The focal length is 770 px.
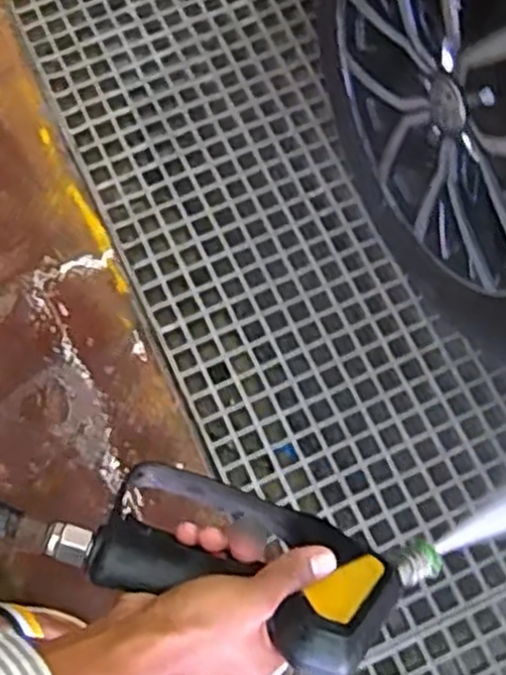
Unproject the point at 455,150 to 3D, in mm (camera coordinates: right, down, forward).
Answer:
(238, -220, 915)

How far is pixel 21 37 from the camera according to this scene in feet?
4.172

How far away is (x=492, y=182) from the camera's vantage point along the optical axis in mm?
840

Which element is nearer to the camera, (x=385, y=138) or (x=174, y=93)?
(x=385, y=138)

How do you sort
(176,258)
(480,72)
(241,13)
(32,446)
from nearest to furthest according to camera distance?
(480,72), (32,446), (176,258), (241,13)

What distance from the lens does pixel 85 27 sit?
1292 millimetres

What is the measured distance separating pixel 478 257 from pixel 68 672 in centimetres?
72.0

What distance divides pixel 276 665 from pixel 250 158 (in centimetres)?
90.8

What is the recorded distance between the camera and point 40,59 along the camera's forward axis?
4.142ft

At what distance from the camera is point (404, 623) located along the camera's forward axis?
104.5cm

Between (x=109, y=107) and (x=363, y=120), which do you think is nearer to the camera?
(x=363, y=120)

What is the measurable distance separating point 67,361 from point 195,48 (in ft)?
1.887

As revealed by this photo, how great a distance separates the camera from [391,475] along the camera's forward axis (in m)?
1.088

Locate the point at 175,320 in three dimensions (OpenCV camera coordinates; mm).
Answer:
(-116, -26, 1147)

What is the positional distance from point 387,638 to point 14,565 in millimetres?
507

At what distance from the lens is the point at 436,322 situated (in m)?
1.159

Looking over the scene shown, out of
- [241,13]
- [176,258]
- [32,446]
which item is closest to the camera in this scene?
[32,446]

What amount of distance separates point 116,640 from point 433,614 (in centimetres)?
74.1

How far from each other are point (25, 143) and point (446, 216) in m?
0.670

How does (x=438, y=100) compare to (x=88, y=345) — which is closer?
(x=438, y=100)

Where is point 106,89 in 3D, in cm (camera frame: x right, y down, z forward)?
(-24.2, -41.0, 125.3)

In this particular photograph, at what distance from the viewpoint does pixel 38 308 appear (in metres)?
1.130

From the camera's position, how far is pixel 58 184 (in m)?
1.194
